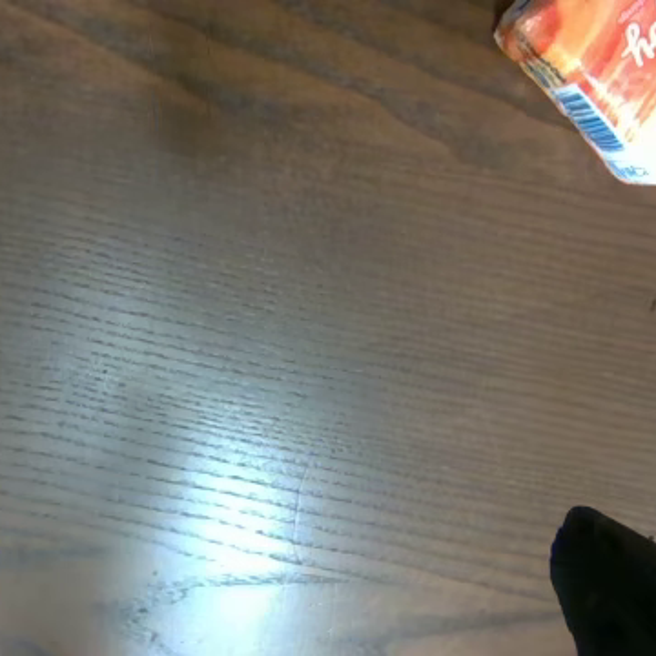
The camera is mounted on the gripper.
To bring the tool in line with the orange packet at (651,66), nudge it right.
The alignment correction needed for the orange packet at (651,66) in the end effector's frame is 4.5 in right and 2.6 in up.
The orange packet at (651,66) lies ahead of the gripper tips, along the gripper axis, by 4.8 in.
